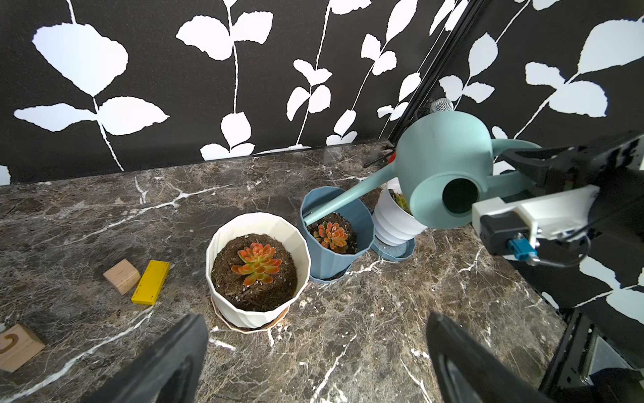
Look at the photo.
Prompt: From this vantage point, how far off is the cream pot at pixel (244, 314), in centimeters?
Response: 25.6 centimetres

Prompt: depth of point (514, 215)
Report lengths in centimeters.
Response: 21.2 centimetres

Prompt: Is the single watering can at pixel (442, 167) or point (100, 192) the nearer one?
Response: The single watering can at pixel (442, 167)

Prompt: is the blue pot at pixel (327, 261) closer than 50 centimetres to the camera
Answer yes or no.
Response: Yes

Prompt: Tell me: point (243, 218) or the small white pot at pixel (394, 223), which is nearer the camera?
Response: Point (243, 218)

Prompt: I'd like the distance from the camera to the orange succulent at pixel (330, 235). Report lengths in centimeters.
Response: 39.6 centimetres

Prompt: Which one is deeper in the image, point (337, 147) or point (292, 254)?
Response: Point (337, 147)

